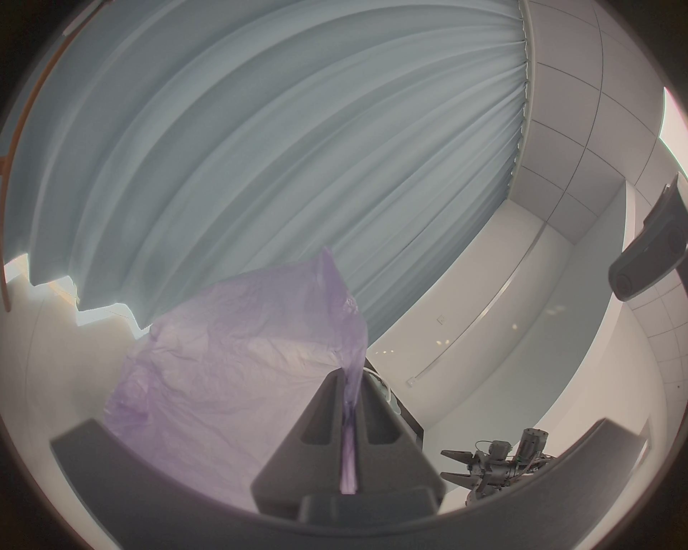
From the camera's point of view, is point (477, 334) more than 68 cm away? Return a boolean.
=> true
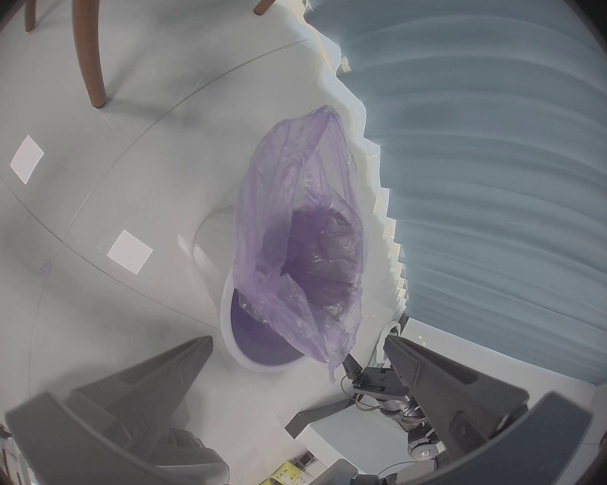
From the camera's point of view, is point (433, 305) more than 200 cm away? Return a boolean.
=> false
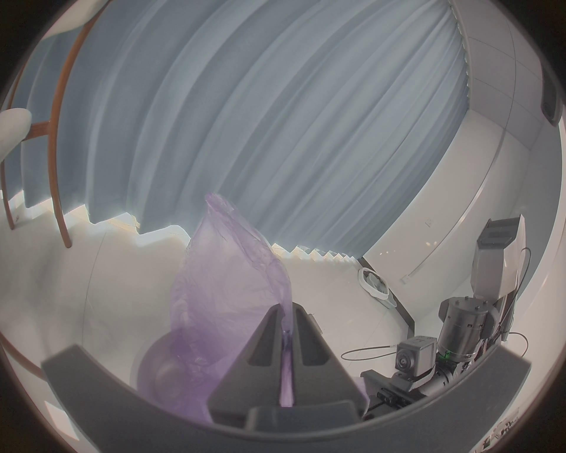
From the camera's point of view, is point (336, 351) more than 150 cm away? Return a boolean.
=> false
